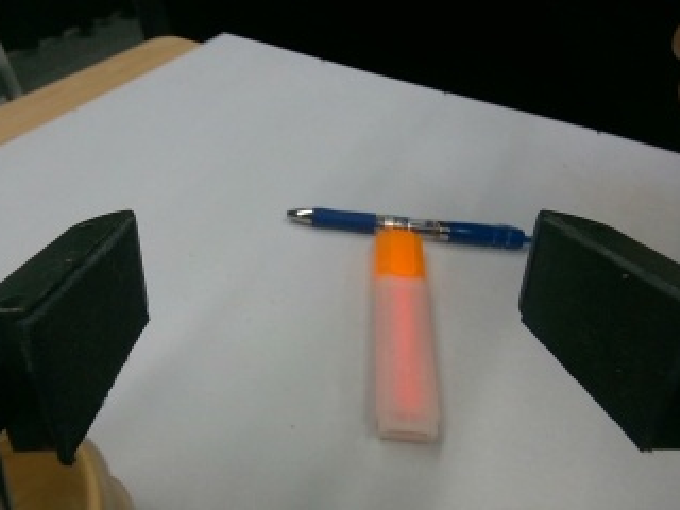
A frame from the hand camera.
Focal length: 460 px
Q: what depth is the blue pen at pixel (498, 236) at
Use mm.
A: 267 mm.
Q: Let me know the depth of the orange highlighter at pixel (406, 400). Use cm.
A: 19.9 cm.
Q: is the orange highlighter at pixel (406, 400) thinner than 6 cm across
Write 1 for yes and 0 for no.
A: 1
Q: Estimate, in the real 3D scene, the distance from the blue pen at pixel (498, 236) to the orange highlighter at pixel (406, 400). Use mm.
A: 122 mm.
